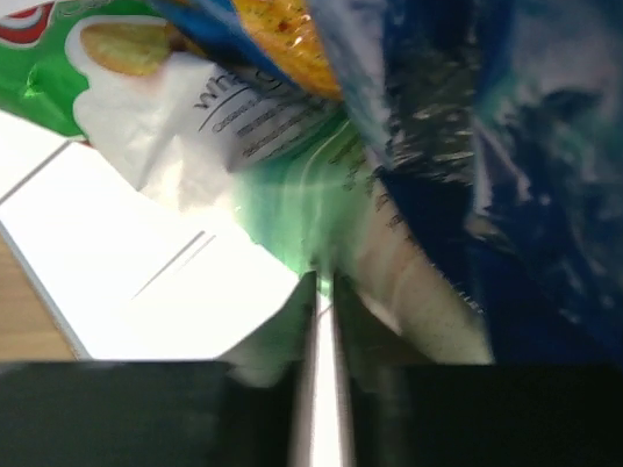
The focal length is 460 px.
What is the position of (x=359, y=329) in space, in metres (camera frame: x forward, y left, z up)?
(0.089, -0.009, -0.019)

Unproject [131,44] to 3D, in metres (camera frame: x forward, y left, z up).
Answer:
(0.132, 0.053, 0.056)

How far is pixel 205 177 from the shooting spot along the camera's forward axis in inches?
5.27

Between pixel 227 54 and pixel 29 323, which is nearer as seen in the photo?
pixel 227 54

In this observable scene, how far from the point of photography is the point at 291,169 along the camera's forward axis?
4.60 inches

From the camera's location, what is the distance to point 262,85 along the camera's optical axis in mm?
122

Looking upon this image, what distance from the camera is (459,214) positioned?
0.088m

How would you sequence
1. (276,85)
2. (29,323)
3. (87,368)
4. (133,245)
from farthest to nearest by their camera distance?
(133,245), (29,323), (276,85), (87,368)

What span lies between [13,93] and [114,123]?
1.44 inches

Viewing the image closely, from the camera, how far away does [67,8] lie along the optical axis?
140 mm

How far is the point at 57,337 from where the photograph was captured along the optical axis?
0.262m

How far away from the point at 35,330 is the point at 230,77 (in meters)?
0.207

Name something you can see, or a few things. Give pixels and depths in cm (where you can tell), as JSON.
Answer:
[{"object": "blue bag", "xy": [534, 120]}, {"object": "green bag", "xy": [127, 73], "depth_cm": 13.0}]

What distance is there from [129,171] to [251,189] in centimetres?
4.4

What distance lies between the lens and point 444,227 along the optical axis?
0.295 feet

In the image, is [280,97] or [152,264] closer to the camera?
[280,97]

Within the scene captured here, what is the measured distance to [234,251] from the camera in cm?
79.8

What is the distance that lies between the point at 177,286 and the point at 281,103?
2.393 feet
